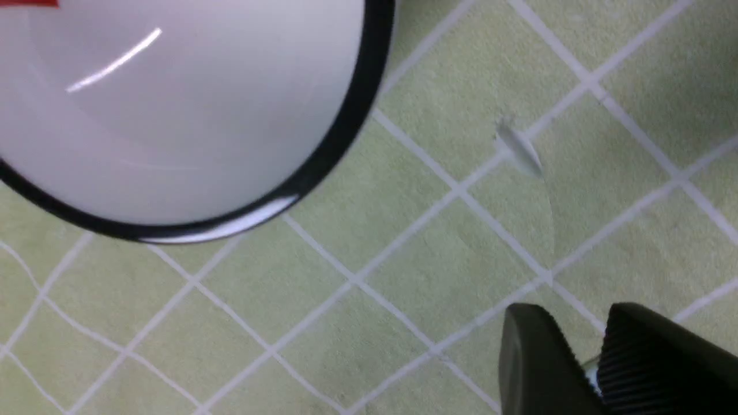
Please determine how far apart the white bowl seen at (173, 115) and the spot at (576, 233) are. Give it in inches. I get 4.9 inches.
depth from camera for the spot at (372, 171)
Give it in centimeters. Roughly 16.4 centimeters.
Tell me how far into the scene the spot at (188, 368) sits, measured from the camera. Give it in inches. Somewhere near 8.3 inches.
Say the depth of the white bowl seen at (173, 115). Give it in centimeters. 14.7 centimeters.
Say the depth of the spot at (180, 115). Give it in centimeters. About 14.7 centimeters.
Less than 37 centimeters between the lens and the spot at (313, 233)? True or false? true
